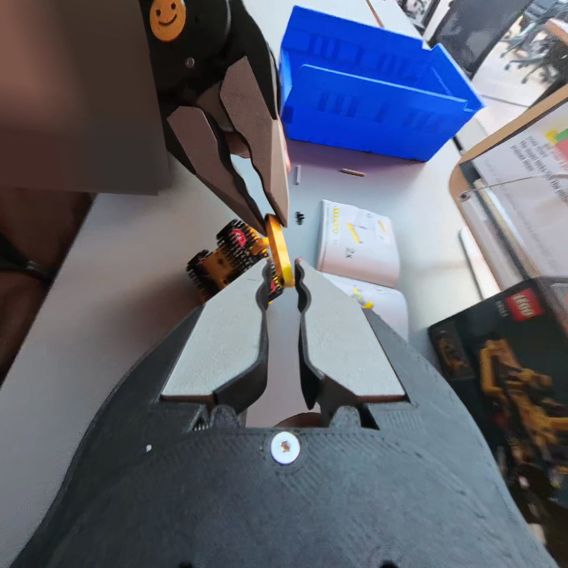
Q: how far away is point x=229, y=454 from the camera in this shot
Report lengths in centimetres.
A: about 4.9 centimetres
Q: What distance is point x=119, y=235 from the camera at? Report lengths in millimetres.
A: about 257 millimetres
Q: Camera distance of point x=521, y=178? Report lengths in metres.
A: about 0.257 metres
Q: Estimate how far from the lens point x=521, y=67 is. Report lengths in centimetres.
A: about 334.6 centimetres
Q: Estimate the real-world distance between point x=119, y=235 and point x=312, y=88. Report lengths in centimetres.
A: about 31.1 centimetres
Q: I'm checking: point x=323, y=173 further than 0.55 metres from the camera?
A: no
